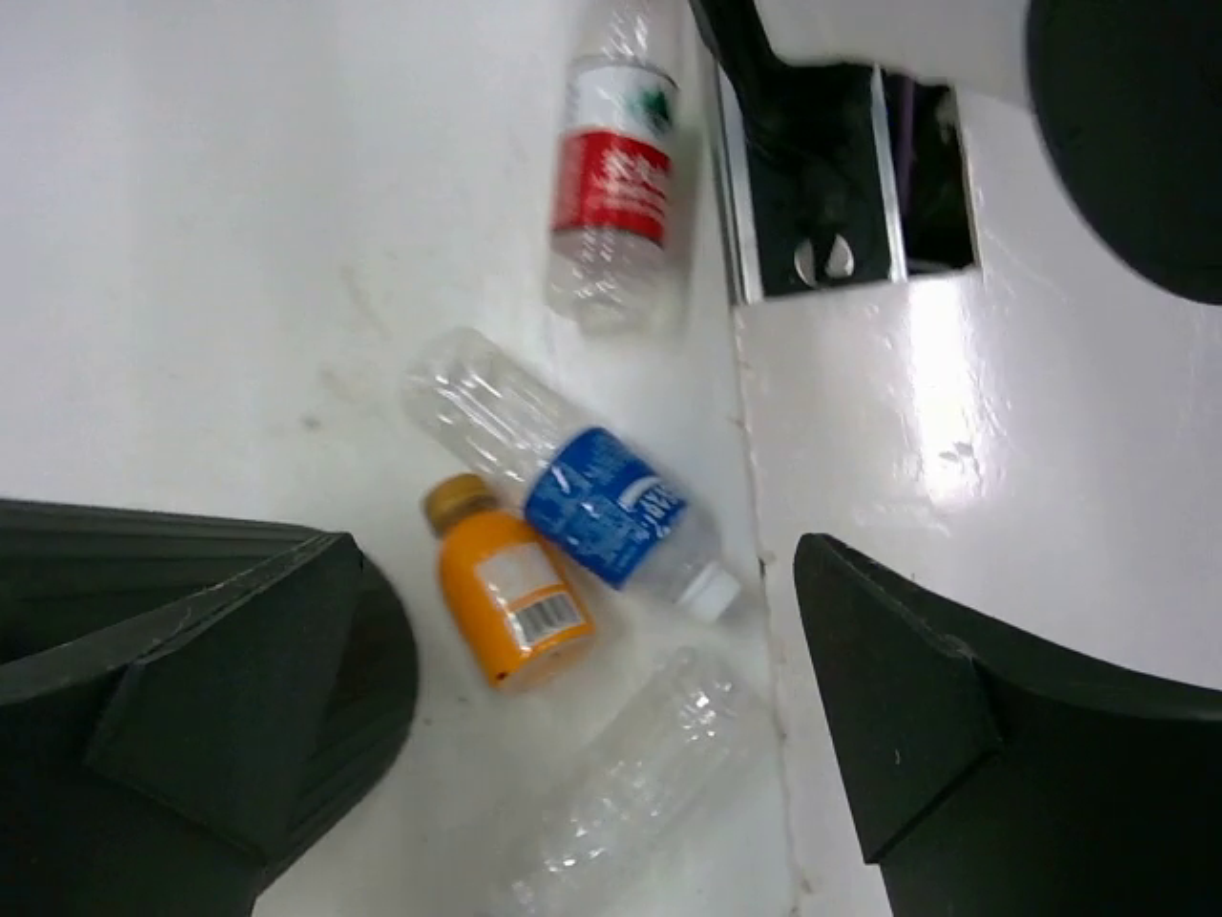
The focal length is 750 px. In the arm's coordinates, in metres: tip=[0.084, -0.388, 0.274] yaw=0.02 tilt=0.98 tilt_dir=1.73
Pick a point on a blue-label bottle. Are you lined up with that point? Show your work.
Blue-label bottle: at (573, 503)
Spot straight below the gripper: (703, 536)
Error right in the picture ≈ -0.058 m
Error up in the picture ≈ 0.016 m
Picture right, in the arm's axes = (cos(yaw), sin(yaw)) = (cos(0.02), sin(0.02)) = (1.000, 0.020)
Picture up, in the arm's axes = (-sin(yaw), cos(yaw)) = (-0.020, 1.000)
Move = error right × picture right + error up × picture up = -0.058 × (1.000, 0.020) + 0.016 × (-0.020, 1.000) = (-0.058, 0.015) m
Target = tip + move = (0.084, -0.388) + (-0.058, 0.015) = (0.026, -0.373) m
Distance to move = √((-0.058)² + 0.015²) = 0.060 m
Lined up (within 0.02 m)? 0.060 ≥ 0.02, so no
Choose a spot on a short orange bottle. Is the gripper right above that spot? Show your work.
Short orange bottle: at (506, 593)
Spot straight below the gripper: (703, 536)
Error right in the picture ≈ -0.091 m
Error up in the picture ≈ -0.027 m
Picture right, in the arm's axes = (cos(yaw), sin(yaw)) = (cos(0.02), sin(0.02)) = (1.000, 0.020)
Picture up, in the arm's axes = (-sin(yaw), cos(yaw)) = (-0.020, 1.000)
Move = error right × picture right + error up × picture up = -0.091 × (1.000, 0.020) + (-0.027) × (-0.020, 1.000) = (-0.090, -0.029) m
Target = tip + move = (0.084, -0.388) + (-0.090, -0.029) = (-0.006, -0.417) m
Distance to move = √((-0.090)² + (-0.029)²) = 0.095 m
Lined up (within 0.02 m)? 0.095 ≥ 0.02, so no
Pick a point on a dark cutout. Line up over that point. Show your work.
Dark cutout: at (841, 172)
Spot straight below the gripper: (703, 536)
Error right in the picture ≈ 0.079 m
Error up in the picture ≈ 0.195 m
Picture right, in the arm's axes = (cos(yaw), sin(yaw)) = (cos(0.02), sin(0.02)) = (1.000, 0.020)
Picture up, in the arm's axes = (-sin(yaw), cos(yaw)) = (-0.020, 1.000)
Move = error right × picture right + error up × picture up = 0.079 × (1.000, 0.020) + 0.195 × (-0.020, 1.000) = (0.075, 0.197) m
Target = tip + move = (0.084, -0.388) + (0.075, 0.197) = (0.159, -0.191) m
Distance to move = √(0.075² + 0.197²) = 0.211 m
Lined up before moving (within 0.02 m)? 0.211 ≥ 0.02, so no
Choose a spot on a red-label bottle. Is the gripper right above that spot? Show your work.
Red-label bottle: at (611, 182)
Spot straight below the gripper: (703, 536)
Error right in the picture ≈ -0.036 m
Error up in the picture ≈ 0.176 m
Picture right, in the arm's axes = (cos(yaw), sin(yaw)) = (cos(0.02), sin(0.02)) = (1.000, 0.020)
Picture up, in the arm's axes = (-sin(yaw), cos(yaw)) = (-0.020, 1.000)
Move = error right × picture right + error up × picture up = -0.036 × (1.000, 0.020) + 0.176 × (-0.020, 1.000) = (-0.040, 0.175) m
Target = tip + move = (0.084, -0.388) + (-0.040, 0.175) = (0.044, -0.213) m
Distance to move = √((-0.040)² + 0.175²) = 0.180 m
Lined up (within 0.02 m)? 0.180 ≥ 0.02, so no
